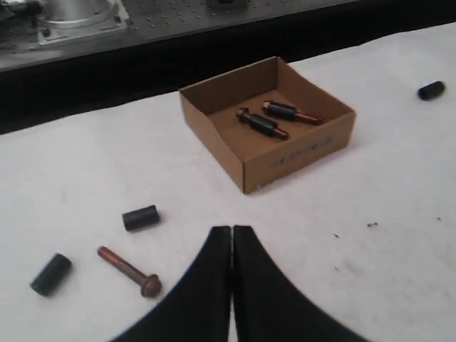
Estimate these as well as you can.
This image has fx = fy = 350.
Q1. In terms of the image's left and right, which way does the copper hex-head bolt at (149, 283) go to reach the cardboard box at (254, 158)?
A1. Right

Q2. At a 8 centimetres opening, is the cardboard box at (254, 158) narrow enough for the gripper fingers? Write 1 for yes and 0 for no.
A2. 0

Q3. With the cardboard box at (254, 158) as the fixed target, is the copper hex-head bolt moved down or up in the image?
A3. Up

